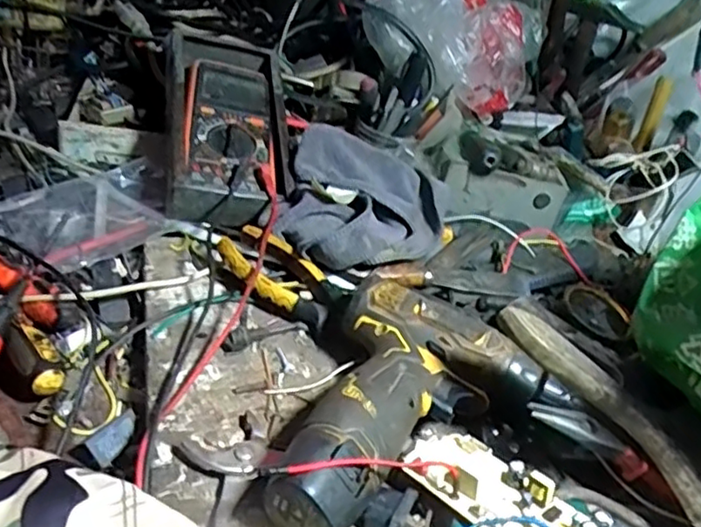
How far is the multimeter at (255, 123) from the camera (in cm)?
58.8
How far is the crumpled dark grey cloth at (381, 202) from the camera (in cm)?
55.2
